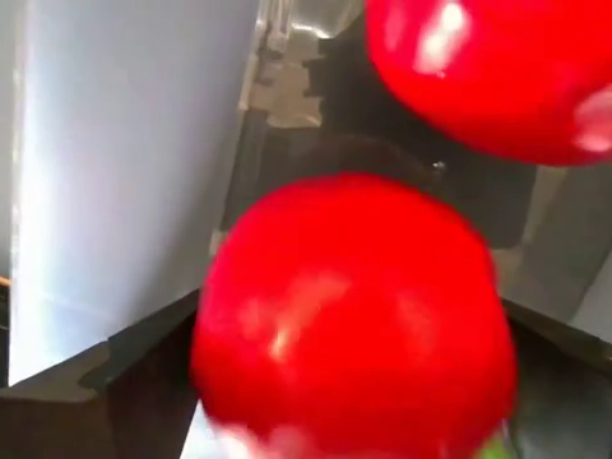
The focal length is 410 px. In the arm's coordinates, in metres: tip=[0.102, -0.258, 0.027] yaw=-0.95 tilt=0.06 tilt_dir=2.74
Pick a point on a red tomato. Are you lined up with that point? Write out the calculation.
Red tomato: at (351, 318)
Spot straight below the gripper: (340, 305)
Gap right in the picture ≈ 0.000 m
Gap up in the picture ≈ 0.019 m, ignoring height (the point only appears below the landing spot because of the viewpoint)
Picture right, in the arm's axes = (cos(yaw), sin(yaw)) = (cos(-0.95), sin(-0.95)) = (0.582, -0.813)
Picture up, in the arm's axes = (-sin(yaw), cos(yaw)) = (0.813, 0.582)
Move = gap right × picture right + gap up × picture up = 0.000 × (0.582, -0.813) + 0.019 × (0.813, 0.582) = (0.015, 0.011) m
New position = tip + move = (0.102, -0.258) + (0.015, 0.011) = (0.117, -0.247) m
Length of the move = √(0.015² + 0.011²) = 0.019 m
Lined up (within 0.02 m)? 0.019 < 0.02, so yes
